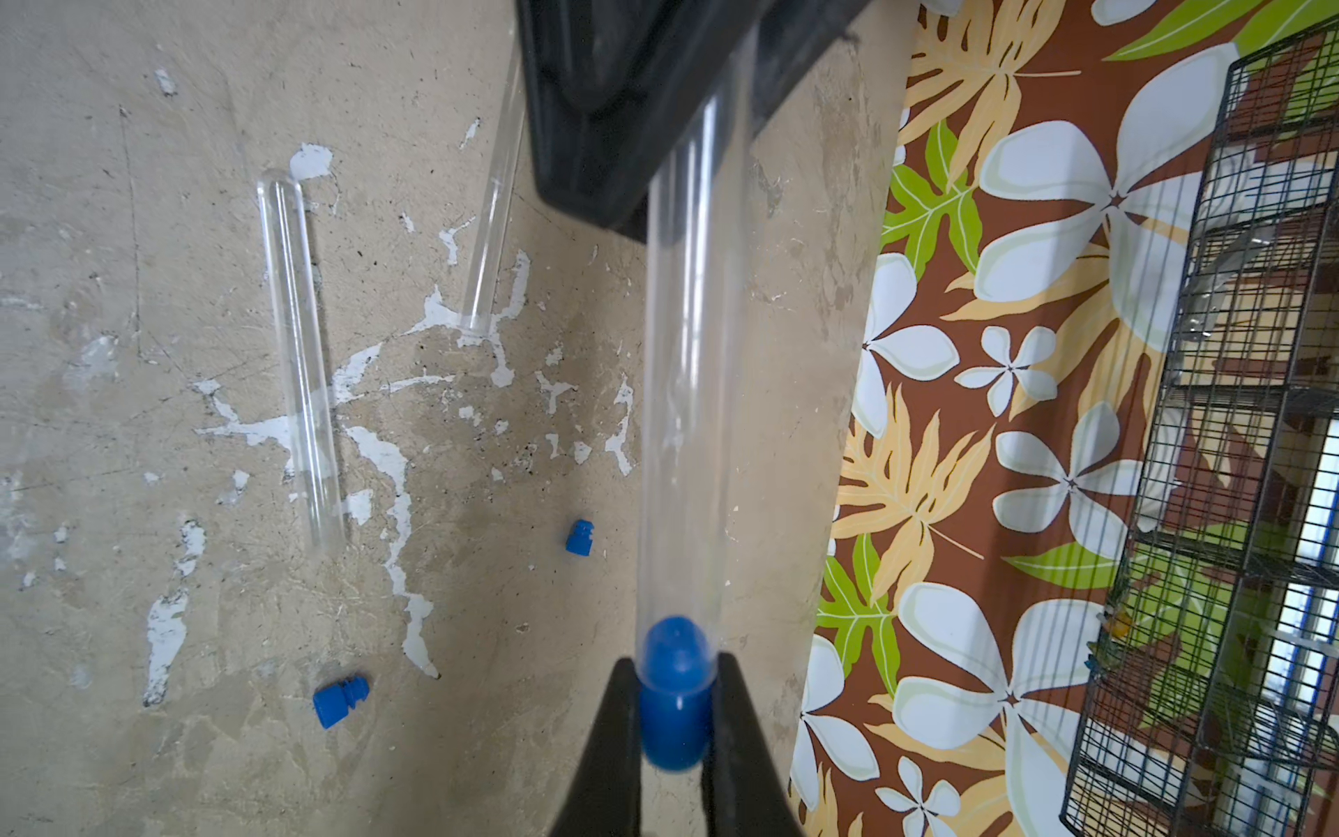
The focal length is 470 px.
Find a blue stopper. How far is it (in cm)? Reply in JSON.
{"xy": [673, 717], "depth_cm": 7.9}
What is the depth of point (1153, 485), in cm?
42.7
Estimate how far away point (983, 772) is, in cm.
53.1
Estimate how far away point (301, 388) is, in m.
0.200
